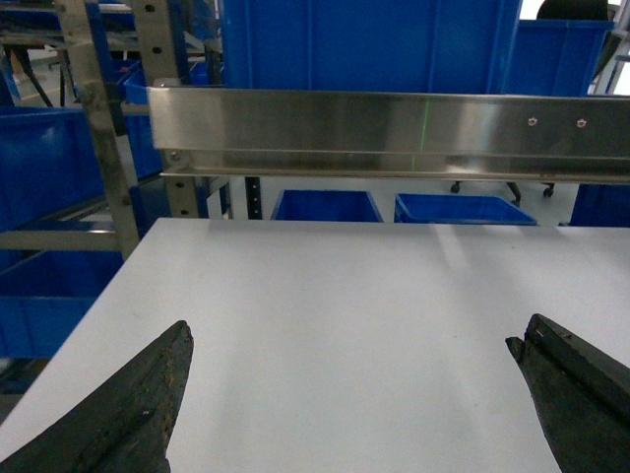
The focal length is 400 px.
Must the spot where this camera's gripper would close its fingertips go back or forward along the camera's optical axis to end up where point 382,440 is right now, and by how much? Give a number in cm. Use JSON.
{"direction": "forward", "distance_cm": 18.8}

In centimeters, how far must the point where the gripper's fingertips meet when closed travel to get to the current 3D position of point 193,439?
24.3

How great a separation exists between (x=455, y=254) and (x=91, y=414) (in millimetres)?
484

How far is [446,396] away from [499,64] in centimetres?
36.4

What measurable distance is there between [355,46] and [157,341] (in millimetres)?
436

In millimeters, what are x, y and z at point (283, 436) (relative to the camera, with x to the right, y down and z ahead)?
(-30, 138, 291)

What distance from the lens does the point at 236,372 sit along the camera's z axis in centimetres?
34.0

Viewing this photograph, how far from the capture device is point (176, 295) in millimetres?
429

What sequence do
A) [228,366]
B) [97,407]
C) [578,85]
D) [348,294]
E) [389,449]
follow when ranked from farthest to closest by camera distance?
[578,85], [348,294], [228,366], [389,449], [97,407]

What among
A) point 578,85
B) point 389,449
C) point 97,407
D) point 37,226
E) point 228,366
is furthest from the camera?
point 578,85

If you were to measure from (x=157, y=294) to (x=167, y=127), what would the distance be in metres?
0.190

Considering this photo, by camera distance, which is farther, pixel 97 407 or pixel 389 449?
pixel 389 449

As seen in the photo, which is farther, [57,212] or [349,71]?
[57,212]

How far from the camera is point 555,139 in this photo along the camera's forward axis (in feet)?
1.553

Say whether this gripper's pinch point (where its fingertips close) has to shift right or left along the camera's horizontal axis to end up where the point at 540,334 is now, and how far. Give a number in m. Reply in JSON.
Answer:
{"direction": "right", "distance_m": 0.044}

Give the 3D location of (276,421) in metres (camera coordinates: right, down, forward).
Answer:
(-0.036, 0.132, 0.301)

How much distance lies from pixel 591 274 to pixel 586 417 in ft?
1.563

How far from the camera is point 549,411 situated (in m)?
0.091

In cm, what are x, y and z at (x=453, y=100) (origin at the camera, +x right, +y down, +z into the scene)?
(14.5, -16.5, 44.5)

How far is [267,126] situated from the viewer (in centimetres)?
45.2

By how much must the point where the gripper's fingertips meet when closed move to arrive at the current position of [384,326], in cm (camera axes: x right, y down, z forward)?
(5.1, 5.6, 29.2)

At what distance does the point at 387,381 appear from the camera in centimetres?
33.5

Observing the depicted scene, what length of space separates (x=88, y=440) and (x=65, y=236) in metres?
0.713

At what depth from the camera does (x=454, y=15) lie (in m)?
0.428

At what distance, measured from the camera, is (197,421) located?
0.983ft

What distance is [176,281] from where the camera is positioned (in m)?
0.450

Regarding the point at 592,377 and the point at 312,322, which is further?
the point at 312,322
